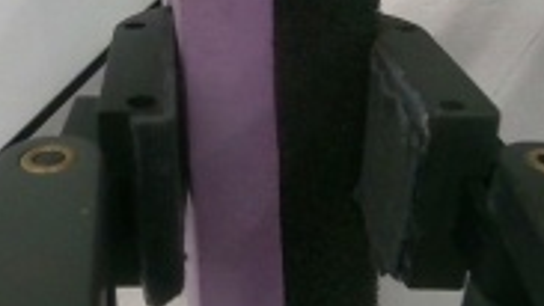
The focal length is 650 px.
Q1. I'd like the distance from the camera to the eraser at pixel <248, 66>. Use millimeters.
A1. 98 mm

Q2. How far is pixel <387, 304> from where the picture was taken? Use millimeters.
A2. 160 mm

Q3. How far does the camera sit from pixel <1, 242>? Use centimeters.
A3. 6.2 cm

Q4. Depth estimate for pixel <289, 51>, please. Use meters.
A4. 0.097 m

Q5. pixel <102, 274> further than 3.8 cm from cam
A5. yes

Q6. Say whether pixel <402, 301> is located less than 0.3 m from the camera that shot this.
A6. yes

